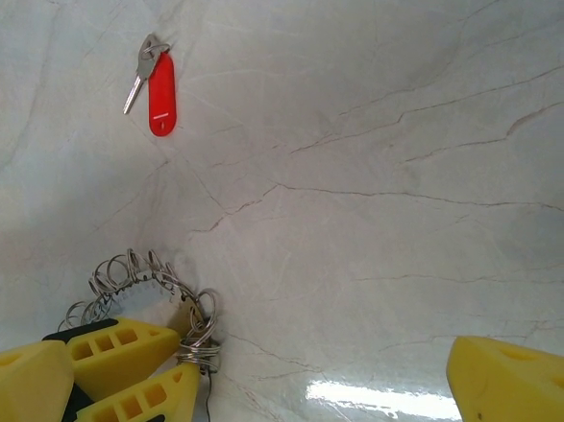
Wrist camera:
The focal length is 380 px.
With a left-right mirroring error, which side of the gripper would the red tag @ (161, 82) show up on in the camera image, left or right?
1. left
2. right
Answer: 2.
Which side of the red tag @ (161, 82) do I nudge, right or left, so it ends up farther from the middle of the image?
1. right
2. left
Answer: 1.
